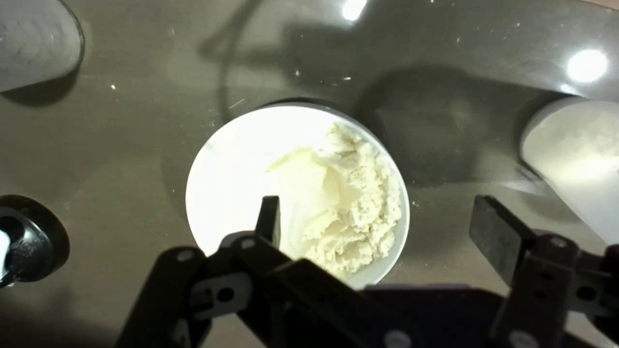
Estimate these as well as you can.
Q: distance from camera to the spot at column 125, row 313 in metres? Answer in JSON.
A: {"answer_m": 0.410}
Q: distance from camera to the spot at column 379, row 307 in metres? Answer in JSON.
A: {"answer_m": 0.077}
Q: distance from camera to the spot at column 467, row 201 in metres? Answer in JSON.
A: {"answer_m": 0.312}
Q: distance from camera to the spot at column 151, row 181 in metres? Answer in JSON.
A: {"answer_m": 0.345}
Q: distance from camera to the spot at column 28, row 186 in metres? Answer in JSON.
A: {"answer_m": 0.364}
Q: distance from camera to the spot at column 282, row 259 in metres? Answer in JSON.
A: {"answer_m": 0.106}
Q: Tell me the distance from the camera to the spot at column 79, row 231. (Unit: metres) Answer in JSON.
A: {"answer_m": 0.377}
